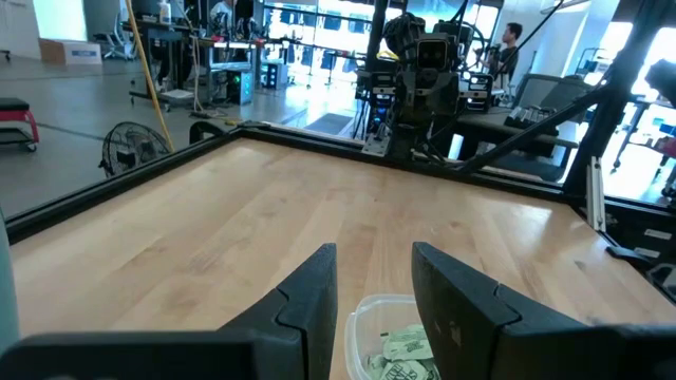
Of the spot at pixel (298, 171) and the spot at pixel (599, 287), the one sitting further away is the spot at pixel (298, 171).
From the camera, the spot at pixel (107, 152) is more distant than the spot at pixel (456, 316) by 171.6 centimetres.
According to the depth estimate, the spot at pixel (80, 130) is 310.3 centimetres from the camera.
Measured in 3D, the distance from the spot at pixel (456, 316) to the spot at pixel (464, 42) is 65.7 centimetres.
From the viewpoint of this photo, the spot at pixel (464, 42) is 62.2 centimetres away.
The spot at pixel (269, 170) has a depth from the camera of 64.0 centimetres.
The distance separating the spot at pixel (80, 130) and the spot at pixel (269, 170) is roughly 338.1 centimetres.
